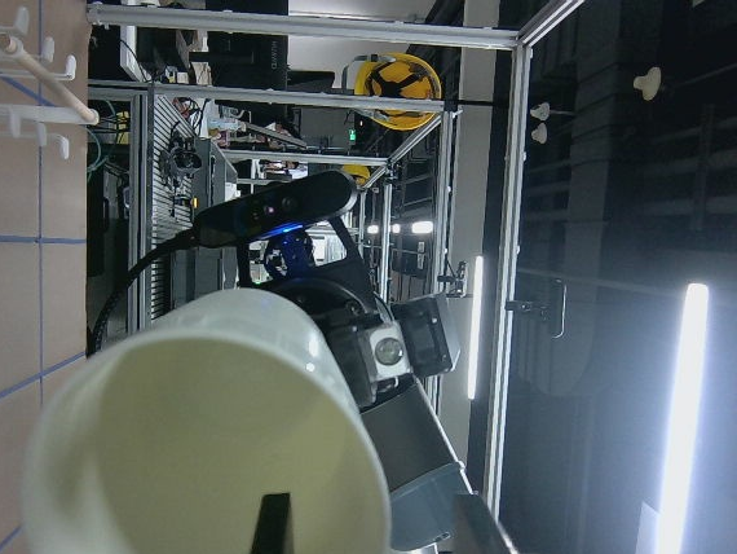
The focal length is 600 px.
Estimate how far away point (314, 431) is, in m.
0.187
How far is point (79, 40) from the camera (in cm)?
116.9
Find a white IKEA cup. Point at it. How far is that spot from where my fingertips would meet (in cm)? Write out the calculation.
Where the fingertips would meet: pixel (373, 528), depth ≈ 16.0 cm
White IKEA cup: pixel (221, 408), depth ≈ 19.4 cm
Ahead = object depth − fingertip depth = 19.4 − 16.0 = 3.4 cm
Right of the fingertips ≈ -4.7 cm
Down from the fingertips ≈ -2.7 cm
Straight-line distance = √(ahead² + right² + down²) = √(3.4² + (-4.7)² + (-2.7)²) = 6.4 cm
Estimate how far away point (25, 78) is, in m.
0.930
